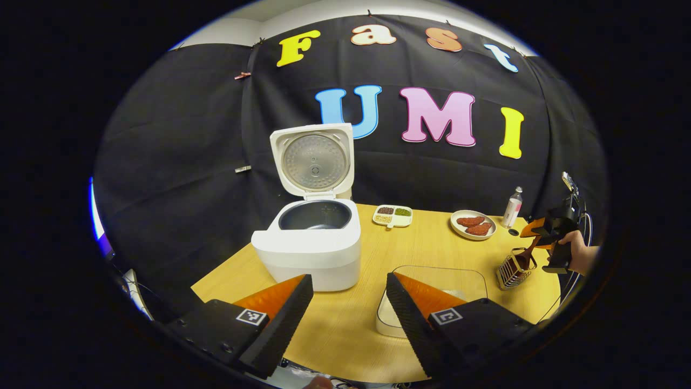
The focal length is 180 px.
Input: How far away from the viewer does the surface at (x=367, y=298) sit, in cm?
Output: 35 cm
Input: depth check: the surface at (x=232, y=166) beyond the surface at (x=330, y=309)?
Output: Yes
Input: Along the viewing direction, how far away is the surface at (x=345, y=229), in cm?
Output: 33 cm
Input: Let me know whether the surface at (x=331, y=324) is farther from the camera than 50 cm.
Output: No
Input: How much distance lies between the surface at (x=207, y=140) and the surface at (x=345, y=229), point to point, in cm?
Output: 93 cm
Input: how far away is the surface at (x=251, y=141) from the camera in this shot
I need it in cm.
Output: 88 cm
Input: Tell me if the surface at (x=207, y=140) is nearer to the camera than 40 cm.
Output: No
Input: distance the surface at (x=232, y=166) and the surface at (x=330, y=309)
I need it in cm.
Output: 97 cm
